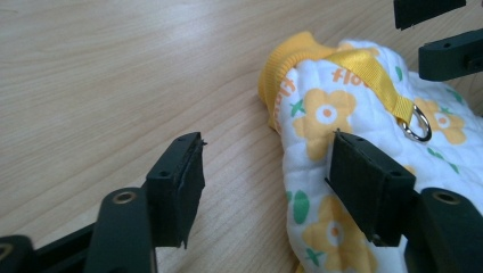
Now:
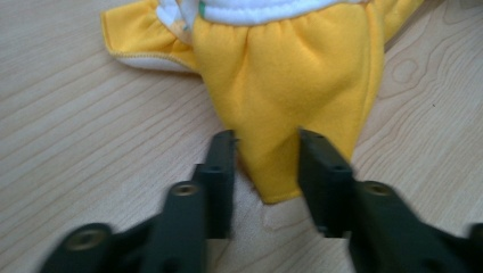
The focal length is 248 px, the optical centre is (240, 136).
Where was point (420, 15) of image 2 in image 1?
hidden
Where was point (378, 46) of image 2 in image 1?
hidden
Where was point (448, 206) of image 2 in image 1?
out of view
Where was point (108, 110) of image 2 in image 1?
hidden
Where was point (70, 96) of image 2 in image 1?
[60, 219]
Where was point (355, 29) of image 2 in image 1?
hidden
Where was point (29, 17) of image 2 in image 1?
[27, 119]
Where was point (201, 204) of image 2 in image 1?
on the gripper
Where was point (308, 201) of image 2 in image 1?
on the gripper
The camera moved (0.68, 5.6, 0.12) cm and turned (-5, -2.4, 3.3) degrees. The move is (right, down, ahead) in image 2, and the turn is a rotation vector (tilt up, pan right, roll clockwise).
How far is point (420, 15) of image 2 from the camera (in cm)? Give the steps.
Match in image 1: hidden, so can't triangulate
Depth ≈ 17.7 cm
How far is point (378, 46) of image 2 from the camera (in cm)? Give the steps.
Match in image 1: hidden, so can't triangulate
Depth ≈ 10.8 cm
